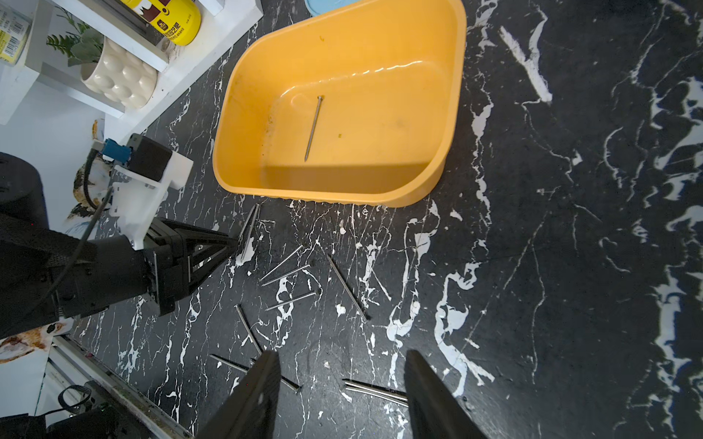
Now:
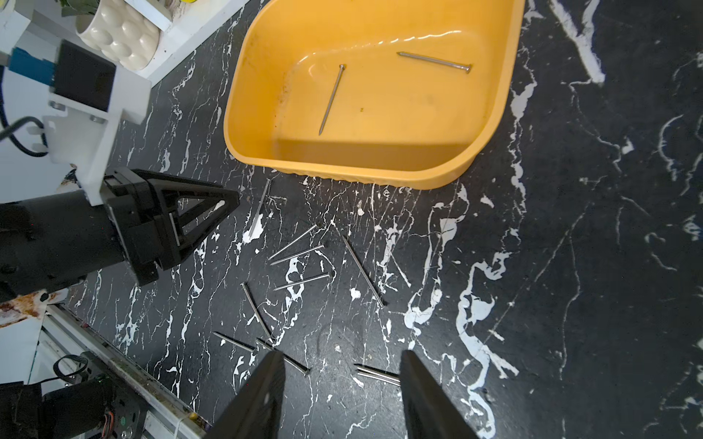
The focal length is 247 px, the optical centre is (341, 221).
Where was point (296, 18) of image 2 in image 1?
[276, 57]
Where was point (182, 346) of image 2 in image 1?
[181, 370]
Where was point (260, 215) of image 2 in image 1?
[251, 238]
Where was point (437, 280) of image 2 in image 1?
[415, 292]
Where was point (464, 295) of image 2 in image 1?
[440, 306]
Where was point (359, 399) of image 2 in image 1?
[348, 414]
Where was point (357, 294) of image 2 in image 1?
[342, 310]
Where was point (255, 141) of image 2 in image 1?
[243, 170]
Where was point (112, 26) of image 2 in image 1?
[114, 71]
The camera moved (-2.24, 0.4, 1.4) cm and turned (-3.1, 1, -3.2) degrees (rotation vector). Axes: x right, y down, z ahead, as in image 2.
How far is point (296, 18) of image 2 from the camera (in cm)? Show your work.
Same point in image 1: (276, 57)
Lens distortion: small, but non-square pixels can throw off triangulation
Depth ~ 25.4 cm
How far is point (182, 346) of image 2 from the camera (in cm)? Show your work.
Same point in image 1: (181, 370)
Lens distortion: small, but non-square pixels can throw off triangulation
Depth ~ 33.0 cm
